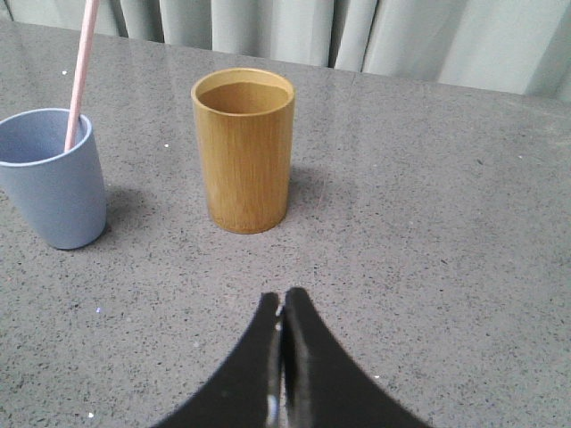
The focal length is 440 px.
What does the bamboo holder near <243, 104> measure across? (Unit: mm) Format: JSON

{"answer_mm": 76}

